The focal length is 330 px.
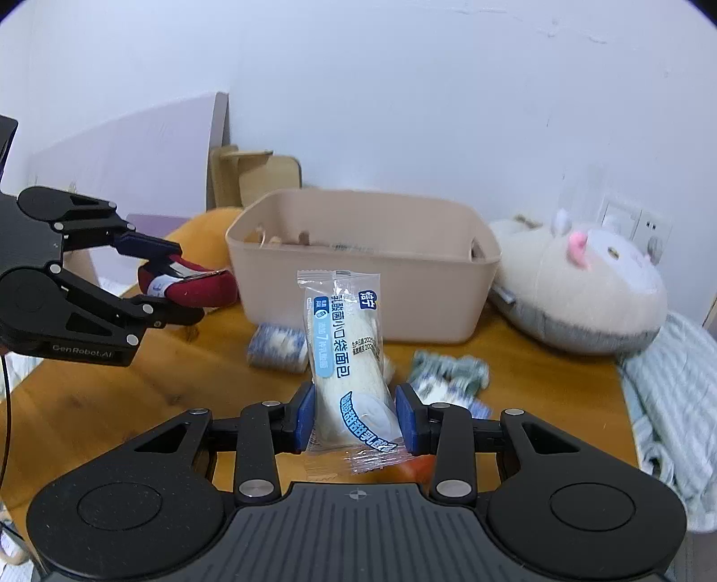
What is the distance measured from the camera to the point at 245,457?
0.07 m

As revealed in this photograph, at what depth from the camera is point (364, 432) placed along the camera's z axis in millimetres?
124

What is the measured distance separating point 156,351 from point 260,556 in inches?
14.95

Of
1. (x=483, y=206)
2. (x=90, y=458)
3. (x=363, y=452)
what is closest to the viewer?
(x=363, y=452)

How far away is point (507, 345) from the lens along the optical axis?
1.243 feet

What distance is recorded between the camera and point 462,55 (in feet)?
1.37

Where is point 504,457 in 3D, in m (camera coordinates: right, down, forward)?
(0.039, 0.039, 0.078)

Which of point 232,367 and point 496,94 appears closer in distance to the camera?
point 232,367

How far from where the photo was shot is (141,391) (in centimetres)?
29.5

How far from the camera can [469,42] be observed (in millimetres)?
398

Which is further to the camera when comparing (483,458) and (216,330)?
(216,330)

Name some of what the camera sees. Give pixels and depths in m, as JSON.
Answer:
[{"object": "wrapped bread packet", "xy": [348, 353], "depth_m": 0.144}, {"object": "white plush", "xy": [578, 285], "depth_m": 0.298}, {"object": "wooden table", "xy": [134, 393], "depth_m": 0.291}, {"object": "blue-white pack", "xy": [275, 342], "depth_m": 0.345}, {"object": "bin", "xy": [425, 298], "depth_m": 0.325}]

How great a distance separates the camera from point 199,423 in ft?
0.27

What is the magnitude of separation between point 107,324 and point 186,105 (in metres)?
0.71

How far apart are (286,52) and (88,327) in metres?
0.64

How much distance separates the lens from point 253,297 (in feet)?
1.14

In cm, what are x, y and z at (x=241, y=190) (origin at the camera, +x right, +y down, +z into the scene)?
(-25.9, -27.4, 67.4)

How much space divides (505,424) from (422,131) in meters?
0.57
